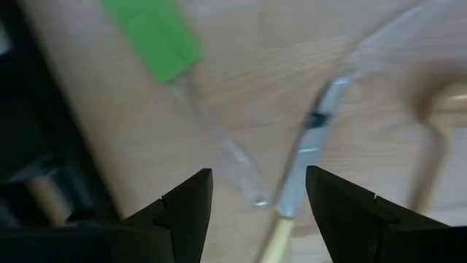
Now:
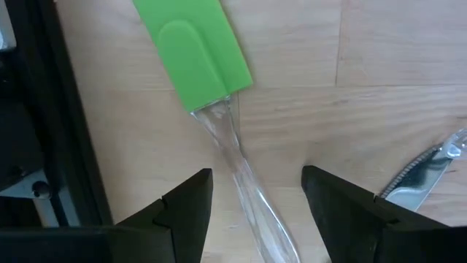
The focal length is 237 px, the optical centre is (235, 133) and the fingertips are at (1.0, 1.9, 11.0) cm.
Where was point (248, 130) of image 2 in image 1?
[205, 90]
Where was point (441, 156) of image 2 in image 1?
[334, 86]
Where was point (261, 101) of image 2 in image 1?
[210, 66]
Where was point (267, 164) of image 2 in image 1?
[223, 114]
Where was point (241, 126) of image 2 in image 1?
[199, 88]
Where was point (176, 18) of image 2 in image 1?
[139, 14]
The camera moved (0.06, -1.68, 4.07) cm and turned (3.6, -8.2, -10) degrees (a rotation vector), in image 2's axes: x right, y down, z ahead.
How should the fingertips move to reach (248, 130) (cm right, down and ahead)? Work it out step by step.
Match in image 1: (205, 90)
Lens distortion: small
Corrected for the turn = (205, 90) rotated by (-3.6, 8.2, 10) degrees = (246, 104)
Shift in y = 104 − 130 = -26 px
Pixels from centre = 104 − 133 = -29 px
Depth = (focal length × move down − pixels from centre × move ahead) ÷ shift = (237 × (-1.68) − (-29) × 4.07) ÷ (-26) = (-398.16 − (-118.03)) ÷ (-26) = -280.13 ÷ (-26) = 10.8 cm
Right of the camera = (x − centre x) × depth ÷ focal length = (248 − 235) × 10.8 ÷ 237 = 0.6 cm
Down from the camera = (y − centre y) × depth ÷ focal length = (130 − 133) × 10.8 ÷ 237 = -0.1 cm
Offset = (right, down, depth) − fingertips = (0.6, -0.1, 10.8) − (1.0, 1.9, 11.0) = (-0.4, -2.0, -0.2) cm
Would closing now pinch that exact spot? no
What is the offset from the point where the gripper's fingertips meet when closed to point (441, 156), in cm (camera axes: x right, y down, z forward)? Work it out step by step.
Match in image 1: (334, 86)
Lens distortion: small
Corrected for the turn = (334, 86) rotated by (-3.6, 8.2, 10) degrees = (381, 120)
Shift in x = 381 − 441 = -60 px
Pixels from centre = 381 − 235 = 146 px
Depth = (focal length × move right − pixels from centre × move ahead) ÷ shift = (237 × 0.06 − 146 × 4.07) ÷ (-60) = (14.22 − 594.22) ÷ (-60) = -580 ÷ (-60) = 9.7 cm
Right of the camera = (x − centre x) × depth ÷ focal length = (441 − 235) × 9.7 ÷ 237 = 8.4 cm
Down from the camera = (y − centre y) × depth ÷ focal length = (156 − 133) × 9.7 ÷ 237 = 0.9 cm
Offset = (right, down, depth) − fingertips = (8.4, 0.9, 9.7) − (1.0, 1.9, 11.0) = (7.4, -1.0, -1.3) cm
Would closing now pinch that exact spot? no
